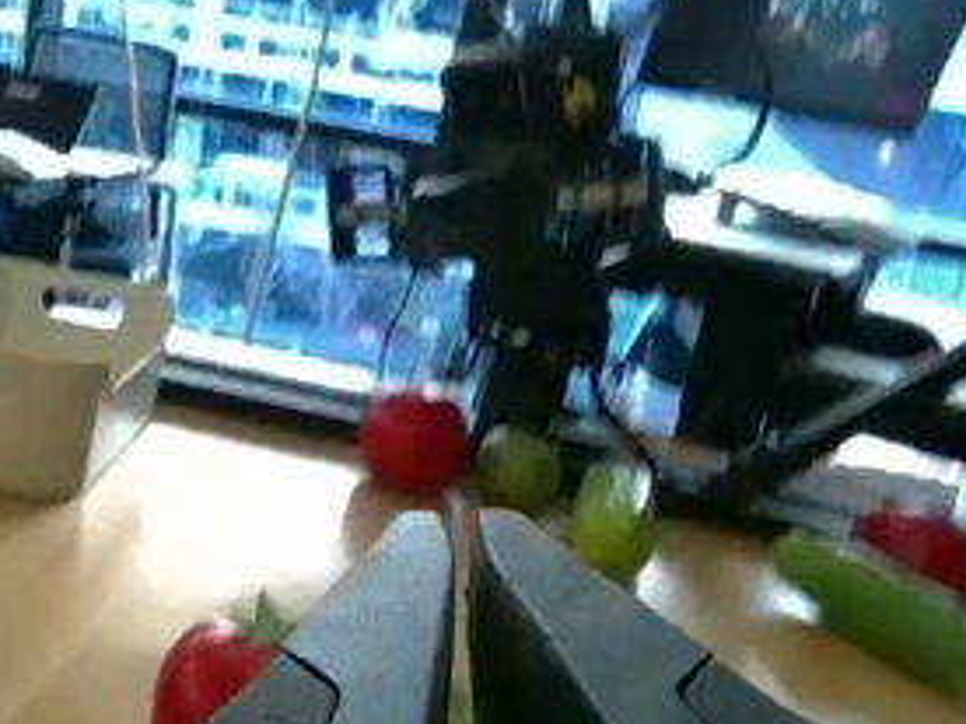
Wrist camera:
### Is the green cucumber located at <897, 617> found to the left or right of the red tomato located at <414, 442> in this wrist-cam image?
Right.

### Is the red tomato located at <414, 442> less than 0.031 m wide? Return a boolean.
False

### To head to the green cucumber located at <897, 617>, should the red tomato located at <414, 442> move down or up in the image?
Down.

